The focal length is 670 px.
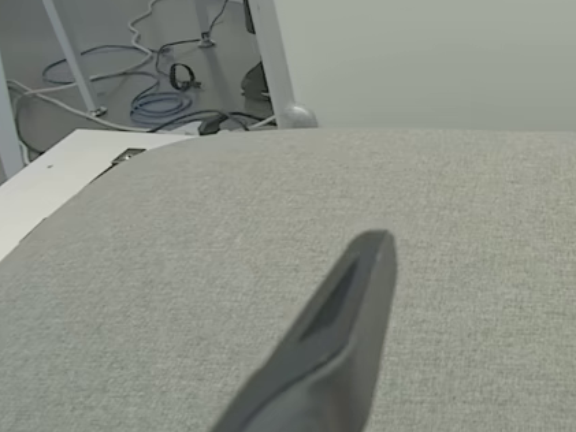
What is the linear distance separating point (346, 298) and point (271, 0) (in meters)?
0.704

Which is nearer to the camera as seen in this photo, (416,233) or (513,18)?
(416,233)

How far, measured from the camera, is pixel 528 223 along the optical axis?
1.162 ft

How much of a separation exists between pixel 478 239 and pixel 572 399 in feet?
0.380

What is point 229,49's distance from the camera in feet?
5.681

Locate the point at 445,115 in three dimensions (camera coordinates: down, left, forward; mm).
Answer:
(-113, -171, 732)

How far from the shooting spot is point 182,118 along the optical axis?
143.9cm

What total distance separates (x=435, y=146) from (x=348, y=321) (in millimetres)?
392

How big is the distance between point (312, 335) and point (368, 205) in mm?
321

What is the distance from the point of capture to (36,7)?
7.317 feet

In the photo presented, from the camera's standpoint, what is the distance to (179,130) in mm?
1337

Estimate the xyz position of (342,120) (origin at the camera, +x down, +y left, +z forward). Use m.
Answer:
(-0.113, -0.064, 0.804)

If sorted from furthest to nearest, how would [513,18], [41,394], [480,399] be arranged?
[513,18], [41,394], [480,399]

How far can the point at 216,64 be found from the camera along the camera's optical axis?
1.671 metres

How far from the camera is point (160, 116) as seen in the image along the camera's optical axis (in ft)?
4.876

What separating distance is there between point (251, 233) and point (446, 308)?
136 mm

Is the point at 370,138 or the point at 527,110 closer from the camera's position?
the point at 370,138

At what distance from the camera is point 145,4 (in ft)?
7.154

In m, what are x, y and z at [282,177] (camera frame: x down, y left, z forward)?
(-0.026, 0.002, 0.459)

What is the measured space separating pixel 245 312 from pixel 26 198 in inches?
24.94

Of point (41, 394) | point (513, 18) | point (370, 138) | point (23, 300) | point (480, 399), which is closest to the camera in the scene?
point (480, 399)

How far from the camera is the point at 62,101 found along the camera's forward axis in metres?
1.607

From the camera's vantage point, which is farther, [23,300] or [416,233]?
[23,300]
